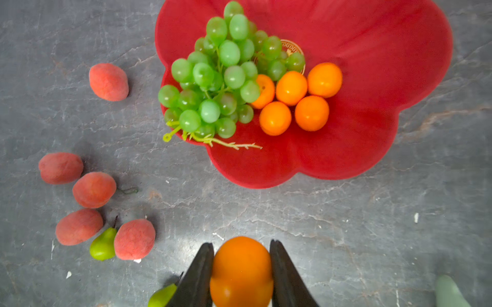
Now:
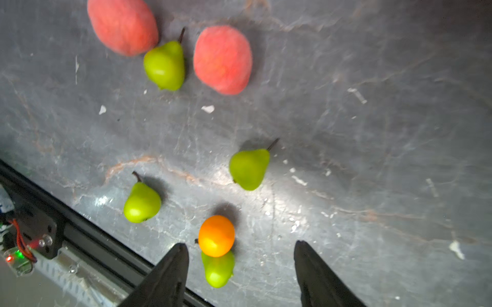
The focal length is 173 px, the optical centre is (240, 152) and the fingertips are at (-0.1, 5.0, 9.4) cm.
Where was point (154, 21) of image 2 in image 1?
[99, 213]
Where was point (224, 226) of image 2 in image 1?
out of view
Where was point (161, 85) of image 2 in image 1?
[101, 259]
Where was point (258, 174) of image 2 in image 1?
out of view
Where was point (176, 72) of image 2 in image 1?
[110, 249]
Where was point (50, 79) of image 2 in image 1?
[34, 259]
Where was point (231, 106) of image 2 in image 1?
[151, 256]
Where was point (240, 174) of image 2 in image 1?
out of view
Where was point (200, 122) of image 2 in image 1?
[134, 271]
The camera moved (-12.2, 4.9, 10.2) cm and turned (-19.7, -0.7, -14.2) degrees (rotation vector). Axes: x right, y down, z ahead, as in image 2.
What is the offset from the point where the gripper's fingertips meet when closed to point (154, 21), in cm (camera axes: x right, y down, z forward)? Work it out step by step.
In image 1: (99, 213)
Lens distortion: small, but non-square pixels can throw off triangulation
Estimated depth ≈ 13.6 cm
Right of the camera ≈ -6.7 cm
Down from the camera ≈ -9.7 cm
From the fingertips = (right, down, depth) - fingertips = (-6.7, -9.7, 13.6) - (-0.1, 5.0, 9.4) = (-6.6, -14.7, 4.2) cm
Would the fingertips close on that exact spot? no
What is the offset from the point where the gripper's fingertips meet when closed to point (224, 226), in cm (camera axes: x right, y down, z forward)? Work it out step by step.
In image 1: out of view, so can't triangulate
Estimated depth ≈ 15.2 cm
Right of the camera ≈ -1.4 cm
Down from the camera ≈ 6.1 cm
From the fingertips = (right, down, depth) - fingertips = (-1.4, 6.1, 15.2) - (-0.1, 5.0, 9.4) = (-1.3, 1.1, 5.8) cm
Would the fingertips close on that exact spot? no
